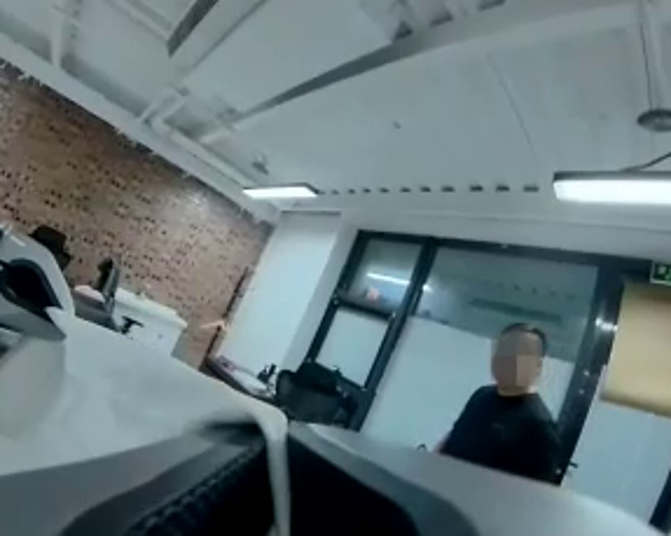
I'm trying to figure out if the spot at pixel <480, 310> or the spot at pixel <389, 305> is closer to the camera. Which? Should be the spot at pixel <480, 310>.
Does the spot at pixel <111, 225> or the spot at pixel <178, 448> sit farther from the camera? Probably the spot at pixel <111, 225>.
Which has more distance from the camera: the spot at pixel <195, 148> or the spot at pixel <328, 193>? The spot at pixel <328, 193> is further.
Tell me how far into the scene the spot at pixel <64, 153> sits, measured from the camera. 3.01 m or so.
